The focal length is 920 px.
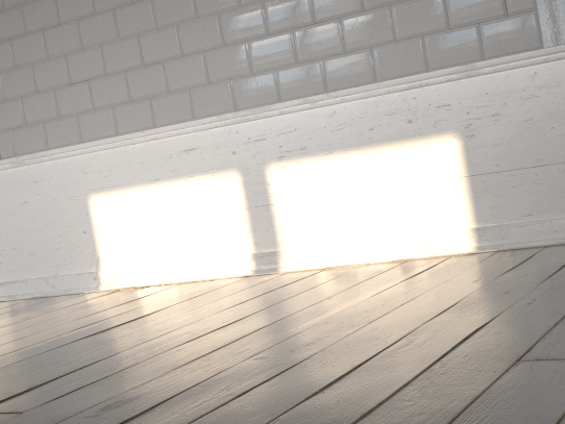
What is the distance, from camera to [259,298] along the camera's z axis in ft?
9.19

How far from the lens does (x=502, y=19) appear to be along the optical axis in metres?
2.77

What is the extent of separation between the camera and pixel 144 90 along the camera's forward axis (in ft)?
11.7

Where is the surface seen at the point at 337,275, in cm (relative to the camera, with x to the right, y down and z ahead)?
(18, 21, 299)

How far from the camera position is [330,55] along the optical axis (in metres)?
3.11

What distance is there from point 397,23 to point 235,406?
67.0 inches

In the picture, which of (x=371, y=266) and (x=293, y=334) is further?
(x=371, y=266)

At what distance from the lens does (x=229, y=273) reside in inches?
136

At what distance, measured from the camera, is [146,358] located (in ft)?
7.20

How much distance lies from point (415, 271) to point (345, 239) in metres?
0.49

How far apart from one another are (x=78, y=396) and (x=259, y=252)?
152cm

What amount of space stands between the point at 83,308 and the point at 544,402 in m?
2.29

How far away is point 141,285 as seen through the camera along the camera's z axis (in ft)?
12.1

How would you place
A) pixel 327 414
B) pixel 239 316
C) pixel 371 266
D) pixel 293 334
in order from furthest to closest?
pixel 371 266 > pixel 239 316 > pixel 293 334 > pixel 327 414

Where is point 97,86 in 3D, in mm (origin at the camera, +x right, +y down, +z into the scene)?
(-718, -490, 3672)

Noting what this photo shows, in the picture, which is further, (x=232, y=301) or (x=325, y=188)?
(x=325, y=188)

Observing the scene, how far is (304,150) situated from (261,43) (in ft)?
1.33

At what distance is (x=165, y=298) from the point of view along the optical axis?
3.21 meters

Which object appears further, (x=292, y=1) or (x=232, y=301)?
(x=292, y=1)

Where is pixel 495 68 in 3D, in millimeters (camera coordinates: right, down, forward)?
(661, -447, 2809)

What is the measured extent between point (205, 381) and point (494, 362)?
1.92 feet

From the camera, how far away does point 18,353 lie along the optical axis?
8.59ft

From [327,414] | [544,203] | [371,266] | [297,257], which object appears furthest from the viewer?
[297,257]
